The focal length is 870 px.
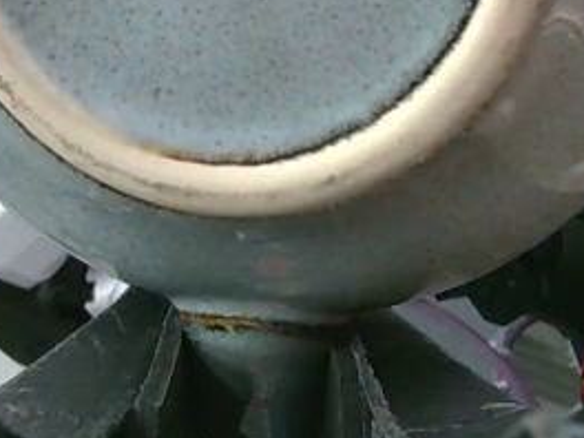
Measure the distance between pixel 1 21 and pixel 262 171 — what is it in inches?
1.02

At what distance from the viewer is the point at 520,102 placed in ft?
0.240

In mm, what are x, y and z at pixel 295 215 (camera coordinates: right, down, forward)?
(0, 0, 78)

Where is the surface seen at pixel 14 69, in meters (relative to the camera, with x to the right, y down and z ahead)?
(-0.024, -0.013, 0.073)

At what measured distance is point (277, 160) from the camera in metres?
0.075

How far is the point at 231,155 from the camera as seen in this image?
0.245ft

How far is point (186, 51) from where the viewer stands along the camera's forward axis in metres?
0.072

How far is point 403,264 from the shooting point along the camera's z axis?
83mm

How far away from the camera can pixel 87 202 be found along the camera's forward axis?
0.079 metres

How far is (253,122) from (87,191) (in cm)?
1.7

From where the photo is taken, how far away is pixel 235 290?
0.087 metres

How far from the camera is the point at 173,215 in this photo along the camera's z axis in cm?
7.8

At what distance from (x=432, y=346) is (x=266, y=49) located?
0.039 metres

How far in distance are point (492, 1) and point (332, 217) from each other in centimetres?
2.3

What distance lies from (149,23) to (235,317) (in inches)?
1.41

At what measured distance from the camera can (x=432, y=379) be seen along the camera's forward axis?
8.4cm

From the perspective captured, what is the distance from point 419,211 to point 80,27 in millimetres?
34

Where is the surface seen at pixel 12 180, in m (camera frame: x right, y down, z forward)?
(-0.027, -0.004, 0.083)
